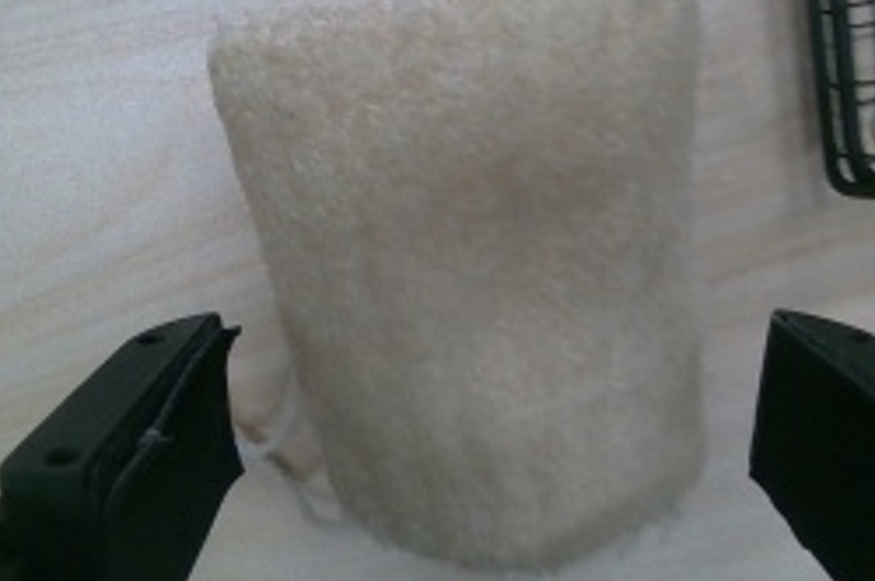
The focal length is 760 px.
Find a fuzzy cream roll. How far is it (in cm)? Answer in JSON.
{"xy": [460, 117], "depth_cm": 8.3}
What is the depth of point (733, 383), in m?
0.160
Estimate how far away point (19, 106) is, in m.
0.139
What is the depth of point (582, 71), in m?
0.082
